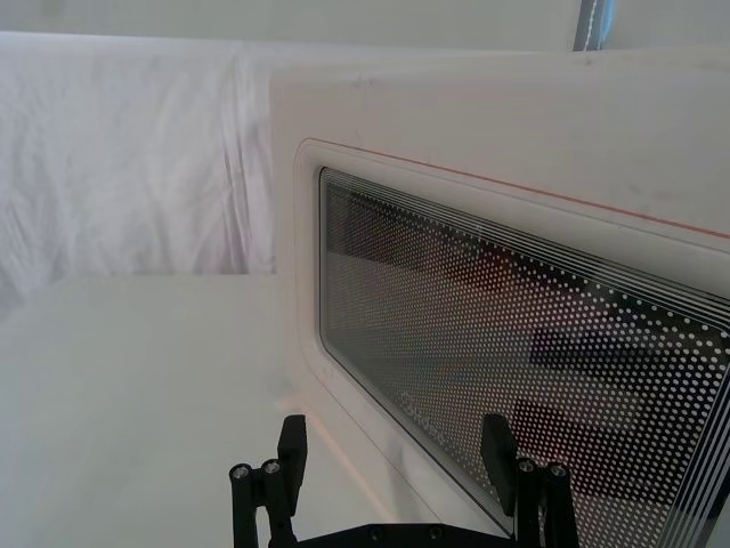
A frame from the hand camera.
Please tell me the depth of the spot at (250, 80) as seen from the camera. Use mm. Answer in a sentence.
Looking through the camera, the spot at (250, 80) is about 606mm away.
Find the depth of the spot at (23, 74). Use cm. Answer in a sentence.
The depth of the spot at (23, 74) is 57.9cm.
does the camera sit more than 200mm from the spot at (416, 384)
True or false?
true
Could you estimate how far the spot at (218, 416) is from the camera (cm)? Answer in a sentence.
From the lens, the spot at (218, 416) is about 36.7cm away.
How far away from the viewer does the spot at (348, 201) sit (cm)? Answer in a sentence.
The spot at (348, 201) appears at a camera distance of 25.4cm.
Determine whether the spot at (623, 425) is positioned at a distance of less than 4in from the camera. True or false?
false
